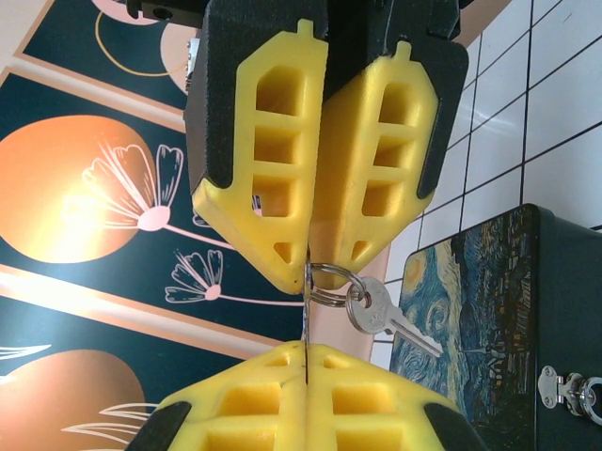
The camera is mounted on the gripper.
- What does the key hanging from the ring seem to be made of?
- It seems to be made of silver-coloured metal.
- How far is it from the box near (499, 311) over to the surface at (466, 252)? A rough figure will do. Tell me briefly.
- Just about 7 centimetres.
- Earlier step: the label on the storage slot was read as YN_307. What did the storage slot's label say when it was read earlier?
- The storage slot's label was read as YN_307.
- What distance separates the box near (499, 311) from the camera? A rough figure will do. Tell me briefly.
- Maybe 26 centimetres.
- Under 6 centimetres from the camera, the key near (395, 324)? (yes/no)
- no
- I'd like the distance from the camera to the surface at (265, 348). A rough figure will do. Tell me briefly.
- Looks like 62 centimetres.
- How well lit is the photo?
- Brightly lit, with some glare.
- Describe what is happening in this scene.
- Yellow and black gripper fingers are holding a thin metal piece attached to a ring with a silver key on it. To the right is a dark box with a swirling painted picture and a metal latch, near a white tiled surface. On the left is a dark patterned surface with orange circles and pale line-drawn flowers.
